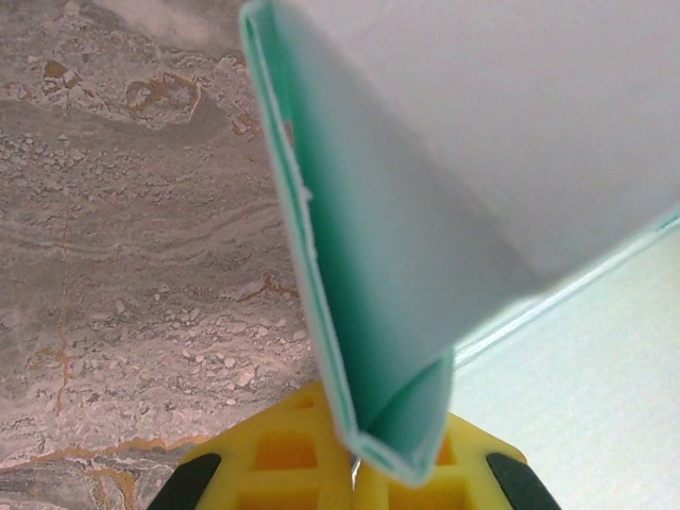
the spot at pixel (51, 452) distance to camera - 12.5 centimeters
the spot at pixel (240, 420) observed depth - 14.0 centimeters
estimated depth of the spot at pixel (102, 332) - 12.8 centimeters
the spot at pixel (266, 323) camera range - 14.1 centimeters
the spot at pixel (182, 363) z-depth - 13.4 centimeters
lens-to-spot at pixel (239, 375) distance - 13.9 centimeters
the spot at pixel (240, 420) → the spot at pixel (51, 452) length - 5.6 centimeters
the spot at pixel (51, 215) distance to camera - 12.3 centimeters
